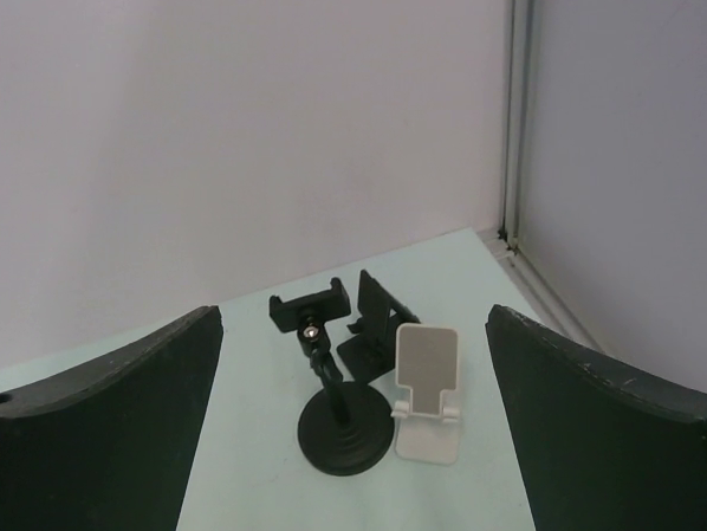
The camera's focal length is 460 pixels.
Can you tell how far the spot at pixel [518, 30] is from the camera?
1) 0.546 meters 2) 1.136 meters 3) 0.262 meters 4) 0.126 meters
1
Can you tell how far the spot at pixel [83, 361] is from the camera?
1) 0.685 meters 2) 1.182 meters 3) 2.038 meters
1
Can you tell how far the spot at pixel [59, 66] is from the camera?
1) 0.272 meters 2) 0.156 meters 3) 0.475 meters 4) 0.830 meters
3
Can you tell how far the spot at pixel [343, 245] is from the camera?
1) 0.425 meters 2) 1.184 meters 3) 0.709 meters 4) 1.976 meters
3
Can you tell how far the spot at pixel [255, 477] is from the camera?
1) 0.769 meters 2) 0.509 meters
2
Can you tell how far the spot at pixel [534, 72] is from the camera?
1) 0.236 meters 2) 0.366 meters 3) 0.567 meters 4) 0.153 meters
3
